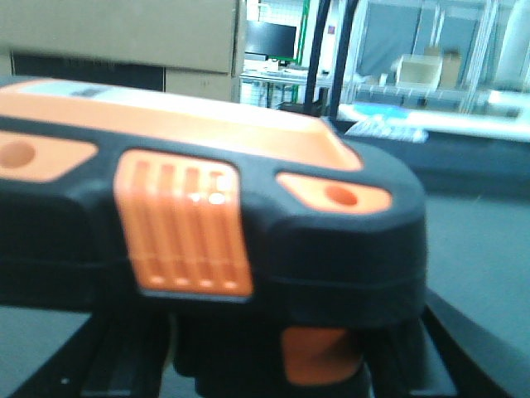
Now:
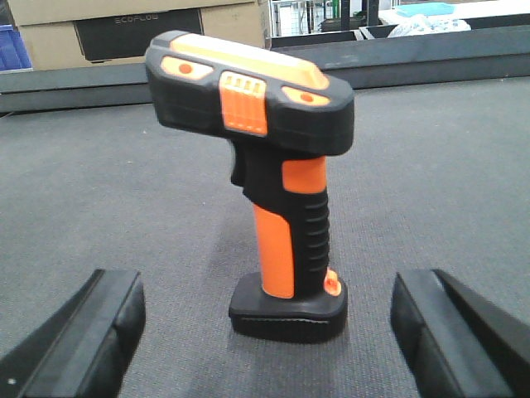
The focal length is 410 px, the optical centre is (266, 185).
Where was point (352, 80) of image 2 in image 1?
hidden
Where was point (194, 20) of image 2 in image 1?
[157, 81]
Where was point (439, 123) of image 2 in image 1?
hidden
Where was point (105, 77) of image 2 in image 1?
hidden
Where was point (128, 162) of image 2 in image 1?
hidden
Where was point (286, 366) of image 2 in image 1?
out of view
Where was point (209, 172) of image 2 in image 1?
hidden
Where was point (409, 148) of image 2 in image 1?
hidden
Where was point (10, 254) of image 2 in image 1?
out of view
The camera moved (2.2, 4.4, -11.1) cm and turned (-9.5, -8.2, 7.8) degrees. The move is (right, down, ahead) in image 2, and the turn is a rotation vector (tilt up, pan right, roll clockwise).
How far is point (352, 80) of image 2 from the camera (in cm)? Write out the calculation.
Same point in image 1: hidden, so can't triangulate
Estimated depth ≈ 76.8 cm
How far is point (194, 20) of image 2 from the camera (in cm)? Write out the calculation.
Same point in image 1: (157, 81)
Lens distortion: small
Without the rotation = (157, 81) rotated by (9.5, 8.2, -7.8) degrees = (196, 22)
Disparity in x = 196 − 194 = 2 px, too small to triangulate
Estimated depth ≈ 79.1 cm
